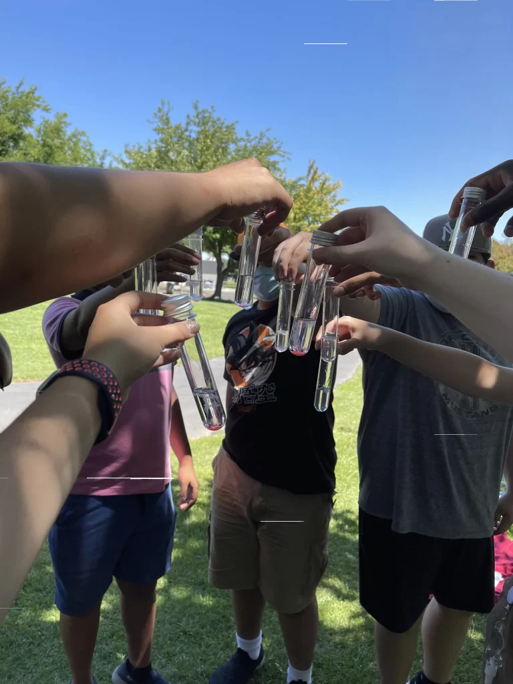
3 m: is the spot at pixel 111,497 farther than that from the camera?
no
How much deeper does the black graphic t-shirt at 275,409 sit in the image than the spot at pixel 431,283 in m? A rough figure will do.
0.8
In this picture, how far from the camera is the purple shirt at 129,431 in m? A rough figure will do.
1.8
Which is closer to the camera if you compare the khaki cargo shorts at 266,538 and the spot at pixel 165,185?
spot at pixel 165,185
